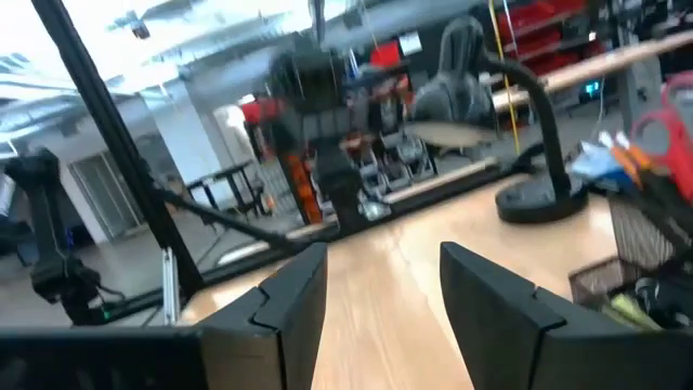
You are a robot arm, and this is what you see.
- Robot, how far forward along the approach axis is the red-handled scissors at 661,135 from your fingertips?
a) 40.0 cm
b) 20.0 cm
c) 80.0 cm
- b)
- How far left/right must the TCP travel to sit in line with the red-handled scissors at 661,135?
a) left by 25.6 cm
b) right by 25.6 cm
- b)
